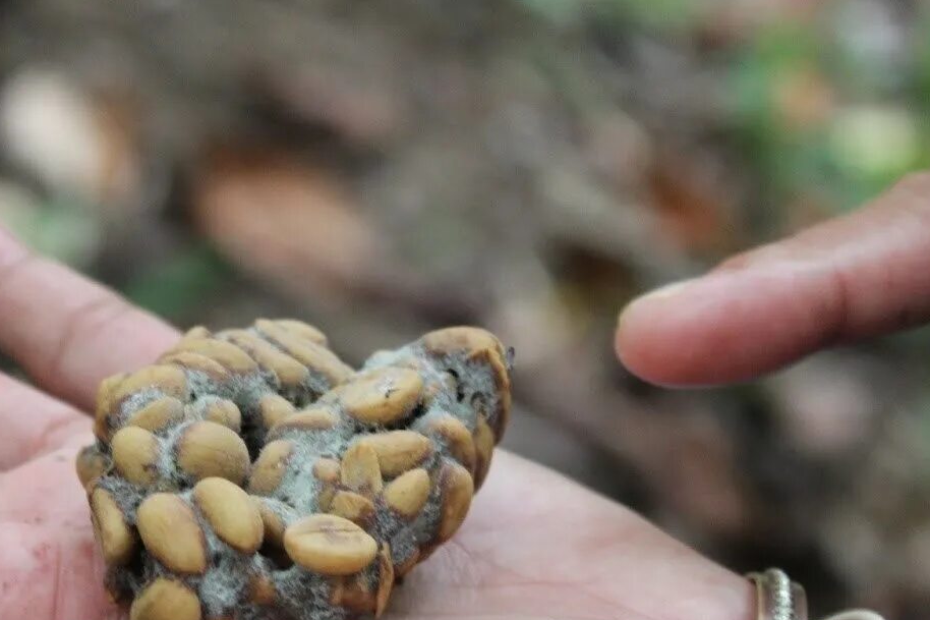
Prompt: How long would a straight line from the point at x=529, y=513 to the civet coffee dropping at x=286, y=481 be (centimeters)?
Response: 4.6 centimeters

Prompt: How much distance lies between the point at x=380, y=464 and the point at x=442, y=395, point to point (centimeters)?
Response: 2.2 centimeters

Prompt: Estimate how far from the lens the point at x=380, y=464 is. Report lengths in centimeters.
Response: 33.0 centimeters

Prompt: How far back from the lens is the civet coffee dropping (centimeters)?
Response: 33.1 centimeters

